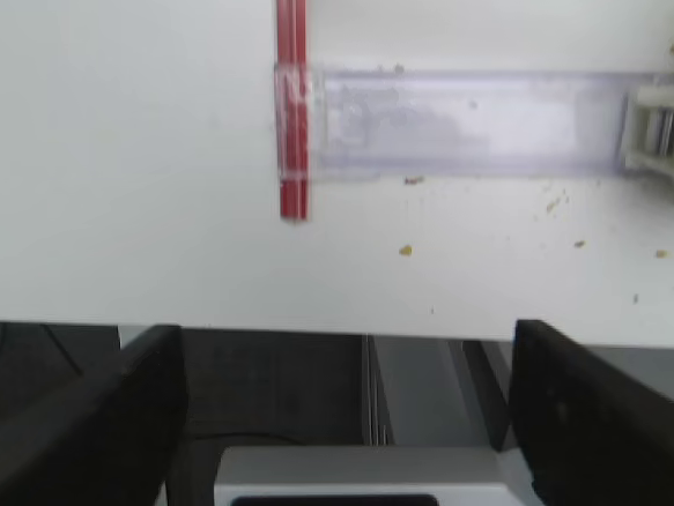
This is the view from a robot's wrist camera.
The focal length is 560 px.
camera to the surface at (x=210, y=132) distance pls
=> 20.7 cm
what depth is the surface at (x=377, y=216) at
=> 21.5 cm
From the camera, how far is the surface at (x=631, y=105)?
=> 19.4 cm
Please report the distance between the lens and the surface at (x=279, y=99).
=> 20.1 cm
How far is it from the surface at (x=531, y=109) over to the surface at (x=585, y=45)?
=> 2.6 cm
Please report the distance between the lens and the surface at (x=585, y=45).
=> 19.0 cm
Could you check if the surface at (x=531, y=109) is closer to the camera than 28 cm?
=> yes
